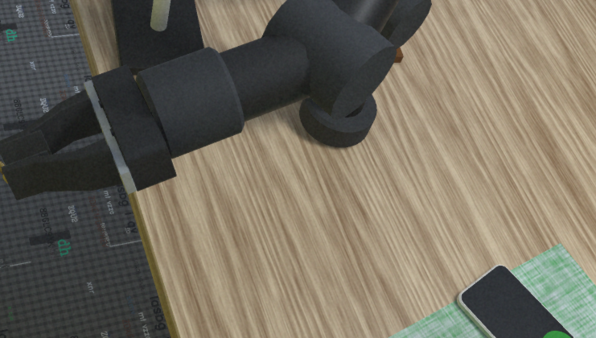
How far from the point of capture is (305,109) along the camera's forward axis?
0.913 meters

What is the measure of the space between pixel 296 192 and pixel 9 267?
2.408ft

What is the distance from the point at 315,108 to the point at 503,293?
0.269 m

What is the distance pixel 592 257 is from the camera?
92.0cm

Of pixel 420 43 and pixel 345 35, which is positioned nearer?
pixel 345 35

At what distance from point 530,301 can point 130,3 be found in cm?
53.5

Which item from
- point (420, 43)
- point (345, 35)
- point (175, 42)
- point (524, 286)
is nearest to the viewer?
point (345, 35)

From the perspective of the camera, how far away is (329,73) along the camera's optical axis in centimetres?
53.0

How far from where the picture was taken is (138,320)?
4.648 feet

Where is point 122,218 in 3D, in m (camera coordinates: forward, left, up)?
(1.521, 0.312, -0.088)

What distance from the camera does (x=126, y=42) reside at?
3.026 ft

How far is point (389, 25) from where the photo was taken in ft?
2.544

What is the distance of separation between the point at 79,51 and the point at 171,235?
1.004 m

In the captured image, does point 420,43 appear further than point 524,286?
Yes

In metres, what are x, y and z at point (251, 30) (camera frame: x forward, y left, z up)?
(0.998, 0.054, 0.161)

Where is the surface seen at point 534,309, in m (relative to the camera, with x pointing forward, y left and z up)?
(0.853, -0.235, -0.139)

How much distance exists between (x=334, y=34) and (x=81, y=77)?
1238 mm

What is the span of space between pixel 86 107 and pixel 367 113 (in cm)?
42.7

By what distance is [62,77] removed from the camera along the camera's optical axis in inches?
65.80

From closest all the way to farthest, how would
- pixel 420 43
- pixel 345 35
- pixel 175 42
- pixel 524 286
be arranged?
1. pixel 345 35
2. pixel 524 286
3. pixel 175 42
4. pixel 420 43

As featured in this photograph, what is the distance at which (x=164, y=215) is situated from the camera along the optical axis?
82.6cm

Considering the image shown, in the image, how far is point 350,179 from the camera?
2.968ft
